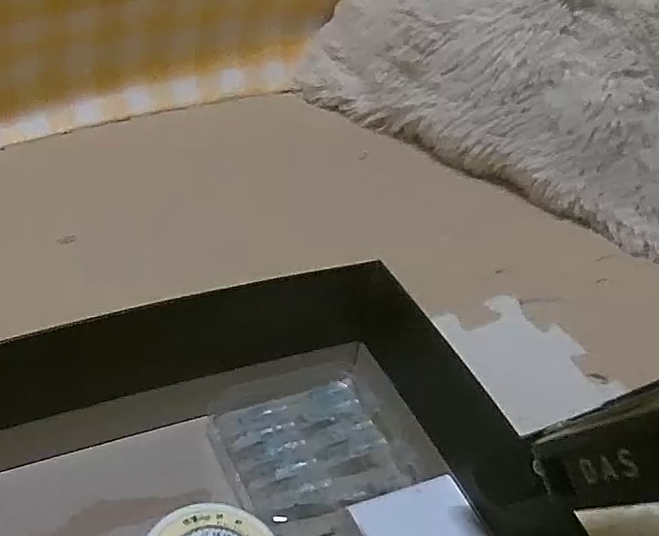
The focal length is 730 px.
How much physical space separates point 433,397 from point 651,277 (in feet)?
0.86

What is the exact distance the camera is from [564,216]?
0.50 metres

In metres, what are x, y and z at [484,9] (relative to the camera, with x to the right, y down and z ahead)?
(0.105, -0.182, 0.469)

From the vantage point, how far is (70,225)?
1.337 ft

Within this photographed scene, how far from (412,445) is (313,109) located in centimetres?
34.7

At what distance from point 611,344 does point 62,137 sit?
388mm

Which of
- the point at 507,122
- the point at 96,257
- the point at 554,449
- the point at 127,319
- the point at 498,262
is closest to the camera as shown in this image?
the point at 554,449

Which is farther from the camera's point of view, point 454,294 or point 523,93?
point 523,93

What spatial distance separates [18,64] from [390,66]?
0.26 meters

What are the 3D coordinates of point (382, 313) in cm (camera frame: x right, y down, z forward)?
(2.2, 1.9, 30.0)

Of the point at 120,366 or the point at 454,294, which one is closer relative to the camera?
the point at 120,366

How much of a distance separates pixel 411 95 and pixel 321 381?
27.7 centimetres

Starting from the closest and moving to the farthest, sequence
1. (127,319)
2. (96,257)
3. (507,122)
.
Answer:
1. (127,319)
2. (96,257)
3. (507,122)

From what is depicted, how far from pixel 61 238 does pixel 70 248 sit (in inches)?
0.47

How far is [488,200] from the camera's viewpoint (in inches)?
19.64

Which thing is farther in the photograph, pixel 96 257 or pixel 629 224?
pixel 629 224

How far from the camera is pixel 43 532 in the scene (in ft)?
0.81

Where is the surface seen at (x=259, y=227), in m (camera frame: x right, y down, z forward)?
(-0.041, -0.024, 0.428)

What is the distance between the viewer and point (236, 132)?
20.53 inches

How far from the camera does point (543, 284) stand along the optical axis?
0.43 metres

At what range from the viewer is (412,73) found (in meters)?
0.51

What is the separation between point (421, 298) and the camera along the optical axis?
0.40m

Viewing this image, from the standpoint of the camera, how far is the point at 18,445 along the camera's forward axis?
0.857 ft
